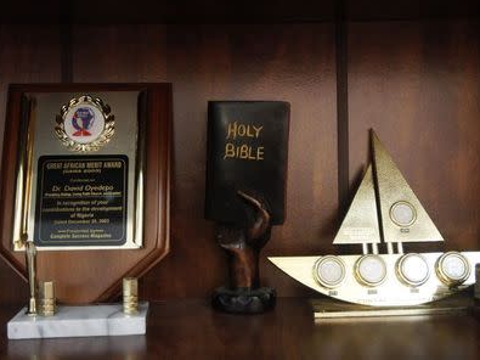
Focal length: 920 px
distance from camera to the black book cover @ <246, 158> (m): 1.122
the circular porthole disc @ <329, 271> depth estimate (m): 1.087
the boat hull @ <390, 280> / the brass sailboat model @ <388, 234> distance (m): 0.063
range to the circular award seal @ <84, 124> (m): 1.118
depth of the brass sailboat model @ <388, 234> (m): 1.121
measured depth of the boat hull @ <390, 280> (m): 1.087
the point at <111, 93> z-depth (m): 1.134
